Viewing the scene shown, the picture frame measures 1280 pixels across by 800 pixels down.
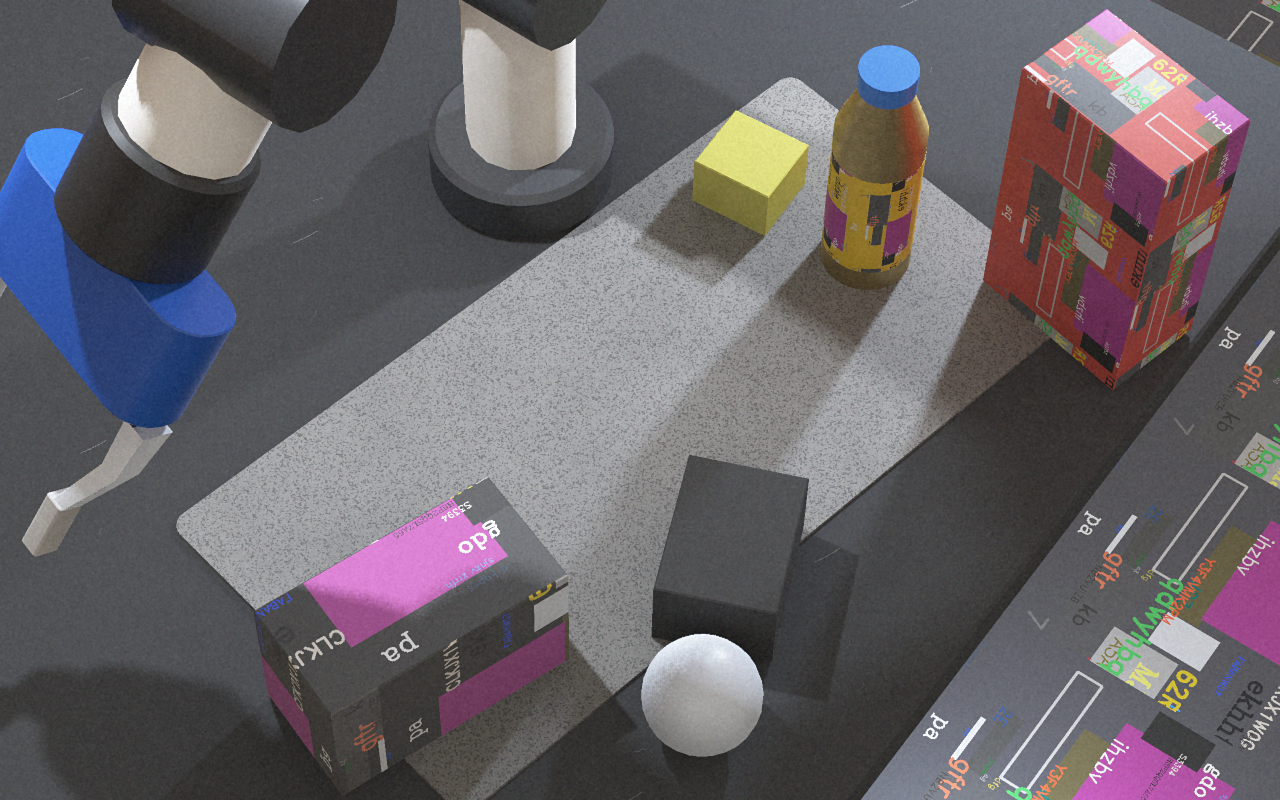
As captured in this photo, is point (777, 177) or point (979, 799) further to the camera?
point (979, 799)

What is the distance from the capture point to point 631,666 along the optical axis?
140.5cm

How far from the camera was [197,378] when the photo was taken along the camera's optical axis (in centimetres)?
120.9

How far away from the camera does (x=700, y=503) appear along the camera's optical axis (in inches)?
55.30

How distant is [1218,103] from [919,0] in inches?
11.86

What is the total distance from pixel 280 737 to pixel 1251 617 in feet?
3.639

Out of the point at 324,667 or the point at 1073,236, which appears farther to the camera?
the point at 1073,236

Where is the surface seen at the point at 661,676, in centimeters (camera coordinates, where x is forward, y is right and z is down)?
(134.9, 1.0, 12.7)

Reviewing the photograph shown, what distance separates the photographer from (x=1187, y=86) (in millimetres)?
1398

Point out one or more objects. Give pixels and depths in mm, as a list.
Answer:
- box (1112, 197): 1405 mm
- ball (702, 695): 1338 mm

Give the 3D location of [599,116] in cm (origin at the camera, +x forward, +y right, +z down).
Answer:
(155.8, -2.1, -15.0)

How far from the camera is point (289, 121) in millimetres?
1127

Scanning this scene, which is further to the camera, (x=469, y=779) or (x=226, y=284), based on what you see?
(x=226, y=284)

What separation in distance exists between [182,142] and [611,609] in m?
0.379

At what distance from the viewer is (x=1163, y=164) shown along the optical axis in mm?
1370

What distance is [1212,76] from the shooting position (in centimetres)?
162.8

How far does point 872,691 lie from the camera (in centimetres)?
140.2

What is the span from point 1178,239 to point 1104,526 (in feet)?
3.052
